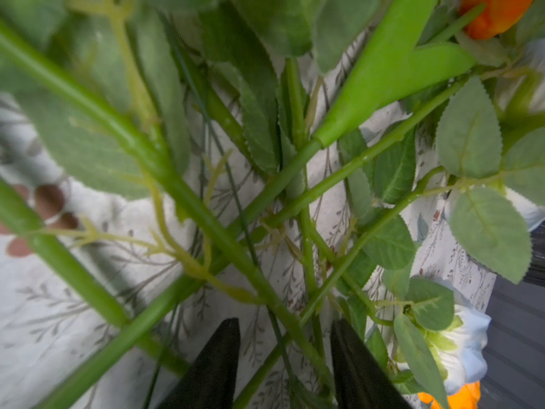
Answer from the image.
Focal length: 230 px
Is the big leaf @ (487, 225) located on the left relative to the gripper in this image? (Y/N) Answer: N
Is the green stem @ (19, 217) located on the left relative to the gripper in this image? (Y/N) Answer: Y
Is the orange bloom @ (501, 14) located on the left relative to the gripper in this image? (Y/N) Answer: N
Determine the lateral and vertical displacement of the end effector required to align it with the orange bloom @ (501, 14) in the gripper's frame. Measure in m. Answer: You'd move 0.111 m to the right and 0.115 m up.
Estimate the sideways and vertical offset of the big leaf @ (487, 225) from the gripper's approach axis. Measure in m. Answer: To line the gripper up with the big leaf @ (487, 225) in its own frame, it should move 0.107 m to the right and 0.021 m up.
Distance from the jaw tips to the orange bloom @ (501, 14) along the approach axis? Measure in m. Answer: 0.086 m along the approach axis.
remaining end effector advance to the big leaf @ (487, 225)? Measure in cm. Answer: Approximately 4.3 cm.
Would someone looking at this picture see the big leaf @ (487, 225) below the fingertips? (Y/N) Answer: N.
